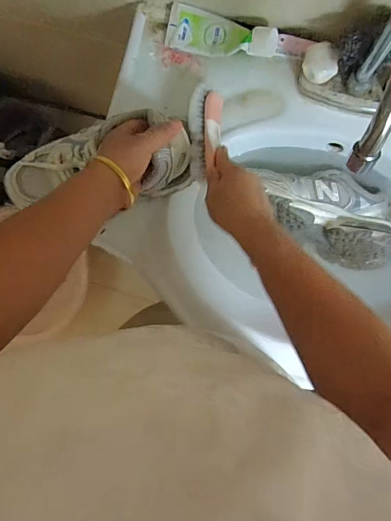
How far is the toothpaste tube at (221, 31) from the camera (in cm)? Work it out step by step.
Opposite edges: (167, 23), (276, 52)
Actual size ~ 14.4 cm
Apparent size = sqrt((276 - 167)**2 + (52 - 23)**2) = 113 px
Focal length ~ 400 px
Depth = focal length * actual size / apparent size = 400 * 14.4 / 113 = 51.0 cm
